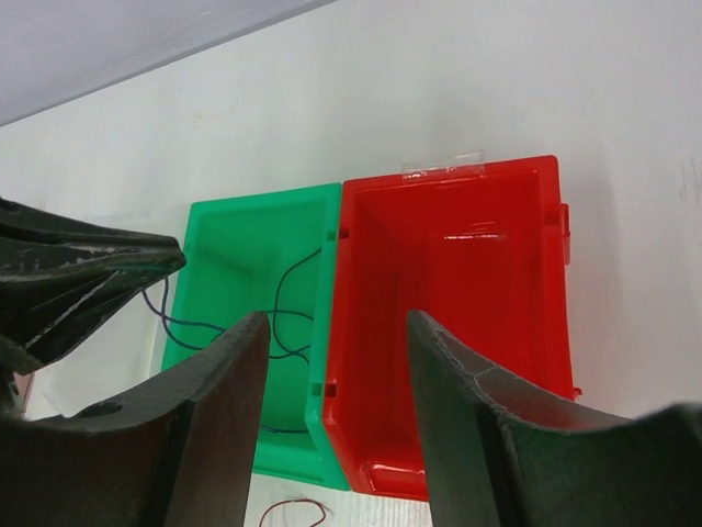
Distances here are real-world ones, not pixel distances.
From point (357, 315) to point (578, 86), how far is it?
0.222m

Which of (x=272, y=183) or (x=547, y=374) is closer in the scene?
(x=547, y=374)

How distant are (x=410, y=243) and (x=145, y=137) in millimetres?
346

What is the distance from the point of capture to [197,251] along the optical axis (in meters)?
0.327

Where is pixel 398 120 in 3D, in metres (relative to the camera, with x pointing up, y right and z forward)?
(0.115, 0.038, 0.381)

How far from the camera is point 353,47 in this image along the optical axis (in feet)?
1.392

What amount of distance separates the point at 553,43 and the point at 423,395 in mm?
325

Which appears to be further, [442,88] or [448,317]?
[442,88]

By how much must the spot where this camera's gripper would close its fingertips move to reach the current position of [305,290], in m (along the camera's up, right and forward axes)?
(-0.004, -0.030, 0.217)

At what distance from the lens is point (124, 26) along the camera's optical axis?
1.709ft

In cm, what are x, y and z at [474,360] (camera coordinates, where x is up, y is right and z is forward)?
(-2.1, 2.6, 10.2)

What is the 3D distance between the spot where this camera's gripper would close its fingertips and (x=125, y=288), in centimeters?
12.3

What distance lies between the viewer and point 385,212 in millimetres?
298

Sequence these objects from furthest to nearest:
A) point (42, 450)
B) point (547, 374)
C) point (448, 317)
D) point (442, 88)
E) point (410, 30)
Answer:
point (410, 30), point (442, 88), point (448, 317), point (547, 374), point (42, 450)

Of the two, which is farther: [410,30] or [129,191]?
[129,191]

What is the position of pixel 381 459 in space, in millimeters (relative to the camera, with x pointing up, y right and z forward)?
(-109, 17, 263)

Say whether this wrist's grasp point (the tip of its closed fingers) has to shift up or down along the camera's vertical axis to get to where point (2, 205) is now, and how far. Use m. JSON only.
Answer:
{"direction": "up", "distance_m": 0.039}

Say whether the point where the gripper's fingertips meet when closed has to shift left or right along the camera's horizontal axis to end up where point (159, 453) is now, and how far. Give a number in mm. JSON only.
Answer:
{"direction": "left", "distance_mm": 19}

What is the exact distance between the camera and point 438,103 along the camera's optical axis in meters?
0.370

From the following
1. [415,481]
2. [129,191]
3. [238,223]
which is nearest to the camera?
[415,481]

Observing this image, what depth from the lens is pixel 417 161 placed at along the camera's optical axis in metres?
0.363

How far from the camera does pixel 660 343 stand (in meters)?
0.264

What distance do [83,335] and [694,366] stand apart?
1.020 ft

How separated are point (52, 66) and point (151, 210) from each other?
0.907ft

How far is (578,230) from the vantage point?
0.299 m

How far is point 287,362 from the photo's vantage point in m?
0.353

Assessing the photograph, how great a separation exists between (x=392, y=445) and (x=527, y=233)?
0.157m
